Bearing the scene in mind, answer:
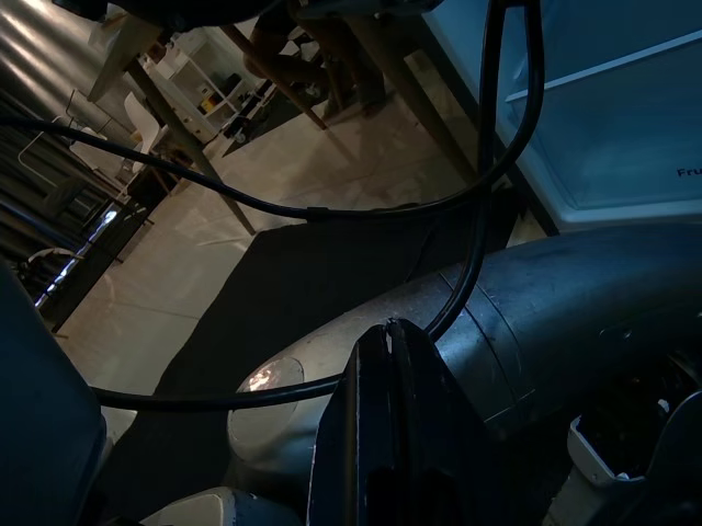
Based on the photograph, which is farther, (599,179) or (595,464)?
(599,179)

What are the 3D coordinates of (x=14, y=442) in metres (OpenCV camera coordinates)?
(-0.099, 0.054, 0.130)

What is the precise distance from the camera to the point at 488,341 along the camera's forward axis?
0.682 ft

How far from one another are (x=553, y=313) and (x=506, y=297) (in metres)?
0.023

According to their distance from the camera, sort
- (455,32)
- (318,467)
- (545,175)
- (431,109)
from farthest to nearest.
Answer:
1. (431,109)
2. (545,175)
3. (455,32)
4. (318,467)

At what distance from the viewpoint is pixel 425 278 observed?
24.5 cm

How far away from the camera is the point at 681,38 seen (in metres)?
0.389

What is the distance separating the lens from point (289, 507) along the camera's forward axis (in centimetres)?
21.0

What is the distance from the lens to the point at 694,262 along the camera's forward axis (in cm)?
23.3

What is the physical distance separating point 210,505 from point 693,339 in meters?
0.261

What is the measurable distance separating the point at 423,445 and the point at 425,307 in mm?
161

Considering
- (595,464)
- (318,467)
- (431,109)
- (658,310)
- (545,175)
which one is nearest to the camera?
(318,467)

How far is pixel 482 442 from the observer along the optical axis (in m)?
0.071

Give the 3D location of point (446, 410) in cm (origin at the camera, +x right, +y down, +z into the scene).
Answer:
(1.6, 2.5, 7.3)

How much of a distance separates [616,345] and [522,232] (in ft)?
1.927

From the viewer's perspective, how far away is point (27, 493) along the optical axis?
132 mm

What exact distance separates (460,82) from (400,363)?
514mm

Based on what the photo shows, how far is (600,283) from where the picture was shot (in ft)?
0.725

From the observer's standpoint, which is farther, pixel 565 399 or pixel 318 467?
pixel 565 399

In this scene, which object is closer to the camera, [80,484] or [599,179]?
[80,484]

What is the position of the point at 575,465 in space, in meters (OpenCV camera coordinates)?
(0.193, 0.179, 0.381)

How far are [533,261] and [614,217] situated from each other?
1.424 feet

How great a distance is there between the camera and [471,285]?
0.559 feet
